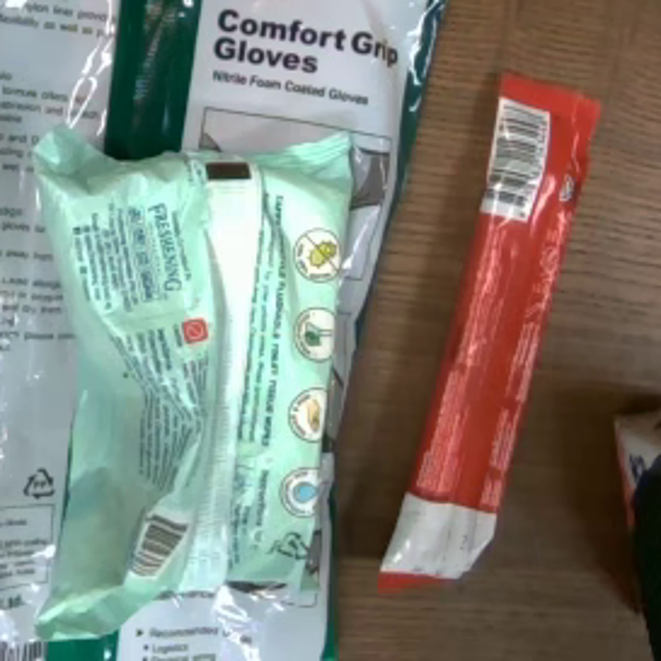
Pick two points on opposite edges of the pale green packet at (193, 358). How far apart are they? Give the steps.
Physical size ≈ 10.8 cm
Opposite edges: (193, 153), (193, 589)
Apparent size = 589 - 153 = 436 px
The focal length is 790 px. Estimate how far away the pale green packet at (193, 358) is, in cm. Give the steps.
Depth = focal length · physical size / apparent size = 790 · 10.8 / 436 = 19.6 cm
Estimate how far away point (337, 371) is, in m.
0.218
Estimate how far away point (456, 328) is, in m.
0.222
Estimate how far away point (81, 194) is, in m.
0.173
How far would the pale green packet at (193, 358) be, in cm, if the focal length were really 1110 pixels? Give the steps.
Depth = focal length · physical size / apparent size = 1110 · 10.8 / 436 = 27.5 cm
